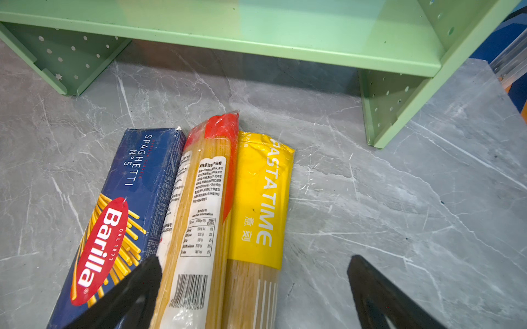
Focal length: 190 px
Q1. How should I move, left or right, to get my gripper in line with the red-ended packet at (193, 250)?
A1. left

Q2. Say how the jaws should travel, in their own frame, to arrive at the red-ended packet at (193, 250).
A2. left 5.2cm, down 4.7cm, forward 4.5cm

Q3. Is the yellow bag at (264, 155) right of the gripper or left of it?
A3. right

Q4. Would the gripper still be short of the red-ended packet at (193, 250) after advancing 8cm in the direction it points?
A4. no

